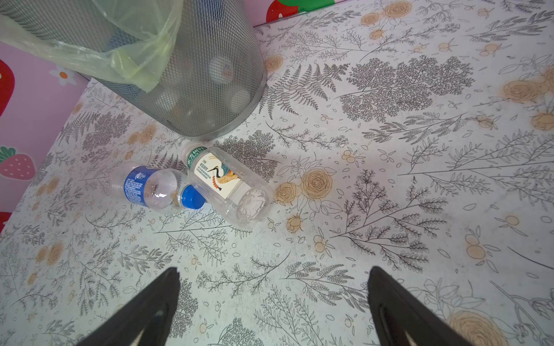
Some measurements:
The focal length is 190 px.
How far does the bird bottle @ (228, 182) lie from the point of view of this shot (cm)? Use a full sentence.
In this image, the depth of the bird bottle @ (228, 182) is roughly 21.1 cm.
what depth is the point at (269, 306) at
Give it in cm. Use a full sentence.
Seen from the camera, the point at (269, 306) lies at a depth of 21.3 cm.
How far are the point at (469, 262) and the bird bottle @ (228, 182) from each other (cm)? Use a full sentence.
The bird bottle @ (228, 182) lies at a distance from the point at (469, 262) of about 23.7 cm.
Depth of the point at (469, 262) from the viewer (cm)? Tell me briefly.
The point at (469, 262) is at a depth of 17.4 cm.
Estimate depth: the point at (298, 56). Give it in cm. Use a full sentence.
The picture puts the point at (298, 56) at a depth of 34.8 cm.
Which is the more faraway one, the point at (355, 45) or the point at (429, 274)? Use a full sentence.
Out of the point at (355, 45) and the point at (429, 274), the one further from the camera is the point at (355, 45).
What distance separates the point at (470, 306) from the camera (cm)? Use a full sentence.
Looking through the camera, the point at (470, 306) is about 16.4 cm away.
